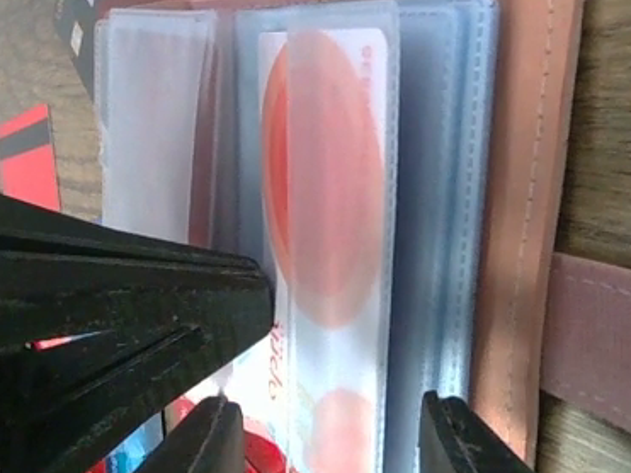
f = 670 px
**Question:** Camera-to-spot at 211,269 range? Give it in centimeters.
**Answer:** ~14 cm.

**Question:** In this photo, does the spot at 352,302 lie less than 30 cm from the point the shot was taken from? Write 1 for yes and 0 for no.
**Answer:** 1

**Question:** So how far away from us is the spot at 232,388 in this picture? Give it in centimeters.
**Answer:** ~16 cm.

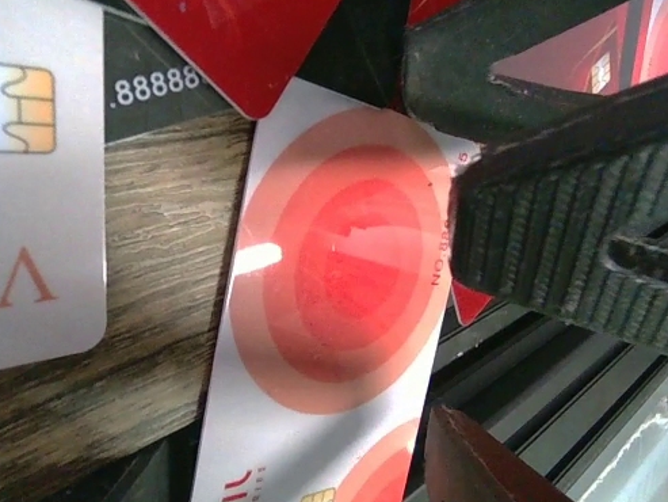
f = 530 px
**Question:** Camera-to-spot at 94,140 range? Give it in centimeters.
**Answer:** ~6 cm.

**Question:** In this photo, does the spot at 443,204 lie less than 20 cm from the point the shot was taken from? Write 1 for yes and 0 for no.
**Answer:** 1

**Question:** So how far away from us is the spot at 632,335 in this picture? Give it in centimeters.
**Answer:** ~6 cm.

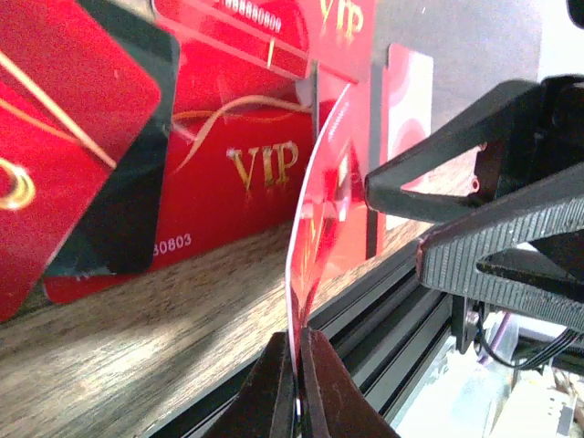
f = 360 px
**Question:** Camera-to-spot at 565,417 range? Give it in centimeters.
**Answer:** ~53 cm.

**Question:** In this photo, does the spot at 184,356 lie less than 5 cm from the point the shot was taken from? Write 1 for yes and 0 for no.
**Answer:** 0

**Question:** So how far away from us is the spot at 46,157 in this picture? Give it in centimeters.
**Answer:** ~6 cm.

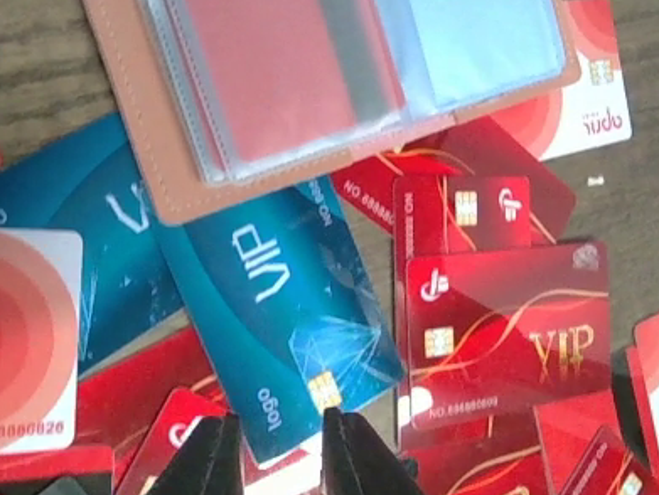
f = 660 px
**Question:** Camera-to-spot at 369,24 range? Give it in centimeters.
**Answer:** ~19 cm.

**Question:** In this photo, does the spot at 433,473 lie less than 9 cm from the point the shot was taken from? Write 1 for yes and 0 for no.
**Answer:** 0

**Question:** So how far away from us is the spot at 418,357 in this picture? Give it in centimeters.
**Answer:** ~21 cm.

